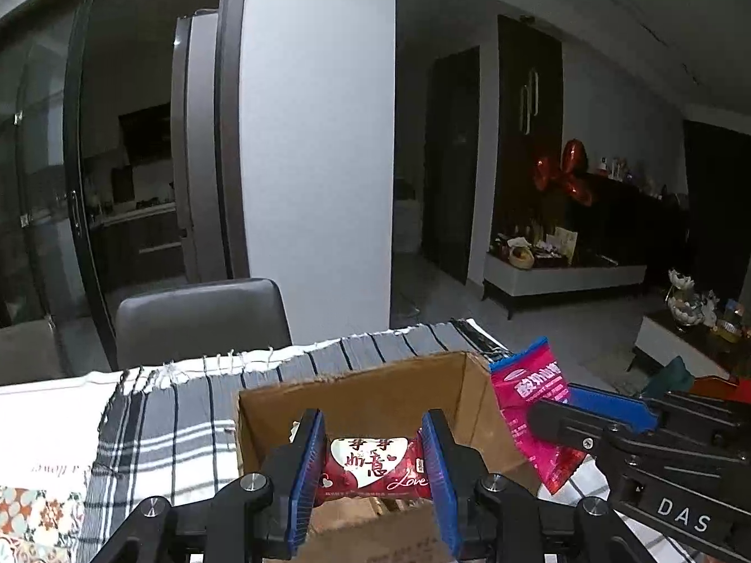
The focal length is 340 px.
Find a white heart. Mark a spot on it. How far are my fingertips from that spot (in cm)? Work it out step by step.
Where the fingertips would meet: pixel (372, 421), depth ≈ 13.1 cm
White heart: pixel (356, 454), depth ≈ 11.4 cm
Forward = object depth − fingertip depth = 11.4 − 13.1 = -1.7 cm
Right of the fingertips ≈ -0.5 cm
Down from the fingertips ≈ 0.8 cm
Distance = √(forward² + right² + down²) = √((-1.7)² + (-0.5)² + 0.8²) = 1.9 cm
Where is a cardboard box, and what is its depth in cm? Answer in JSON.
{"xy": [369, 550], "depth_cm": 19.4}
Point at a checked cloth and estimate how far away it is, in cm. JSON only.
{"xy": [167, 421], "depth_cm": 43.6}
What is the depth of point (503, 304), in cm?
247.6
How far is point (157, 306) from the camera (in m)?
0.587
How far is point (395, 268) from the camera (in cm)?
322.1
